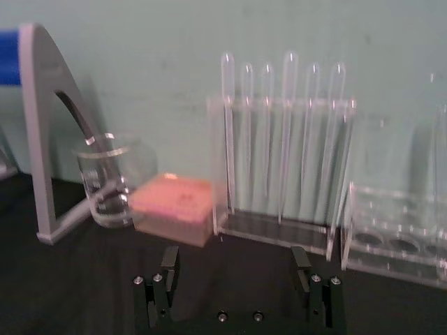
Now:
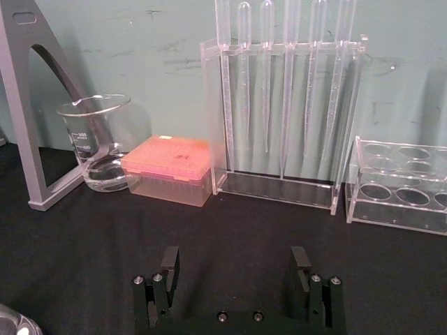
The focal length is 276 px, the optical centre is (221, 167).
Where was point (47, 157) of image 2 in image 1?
[57, 189]
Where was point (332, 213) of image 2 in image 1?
[328, 257]
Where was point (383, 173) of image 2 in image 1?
[375, 220]
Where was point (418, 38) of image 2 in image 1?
[402, 100]
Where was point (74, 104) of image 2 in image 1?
[88, 143]
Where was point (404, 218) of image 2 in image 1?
[397, 264]
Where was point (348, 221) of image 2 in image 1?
[343, 264]
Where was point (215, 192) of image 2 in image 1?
[216, 232]
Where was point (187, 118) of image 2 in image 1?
[192, 159]
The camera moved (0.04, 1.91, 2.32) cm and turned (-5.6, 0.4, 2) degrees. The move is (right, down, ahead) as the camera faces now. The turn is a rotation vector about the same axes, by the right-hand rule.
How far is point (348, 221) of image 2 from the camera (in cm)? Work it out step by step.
Same point in image 1: (343, 264)
Lens distortion: small
Without the rotation = (343, 264) rotated by (5.6, -0.4, -2) degrees = (340, 230)
Disparity in y = 230 - 221 = 9 px, too small to triangulate
Depth by eye ≈ 30.4 cm
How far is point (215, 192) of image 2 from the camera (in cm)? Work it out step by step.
Same point in image 1: (216, 232)
Lens distortion: small
Without the rotation = (216, 232) rotated by (5.6, -0.4, -2) degrees = (216, 204)
Disparity in y = 204 - 192 = 12 px
Pixels from centre = 204 - 167 = 37 px
Depth = (focal length × move down - pixels from centre × move ahead) / disparity = (276 × 1.91 - 37 × 2.32) / 12 = (527.16 - 85.84) / 12 = 441.32 / 12 = 36.8 cm
